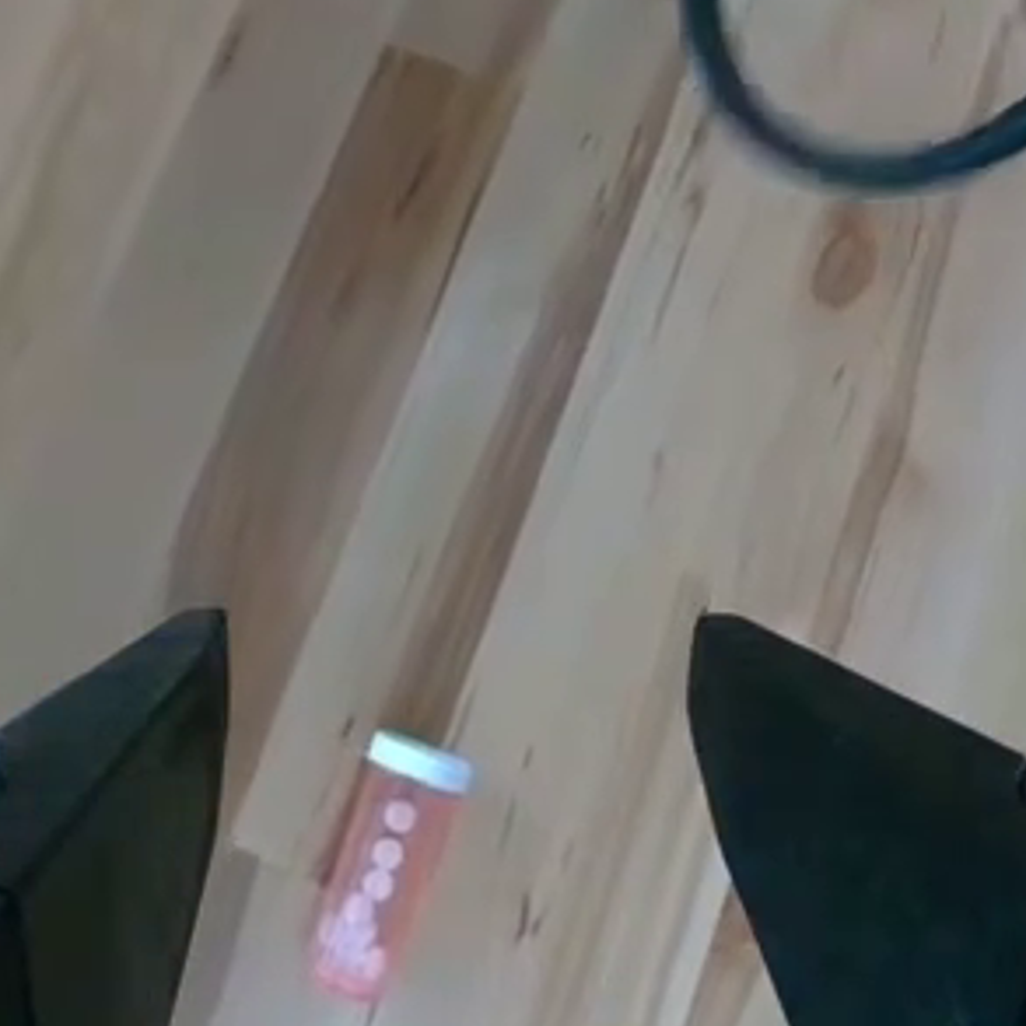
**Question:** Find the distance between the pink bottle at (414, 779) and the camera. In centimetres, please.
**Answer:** about 30 cm

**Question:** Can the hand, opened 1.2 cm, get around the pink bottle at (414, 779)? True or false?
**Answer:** false

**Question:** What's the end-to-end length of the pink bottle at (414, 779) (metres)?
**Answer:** about 0.07 m

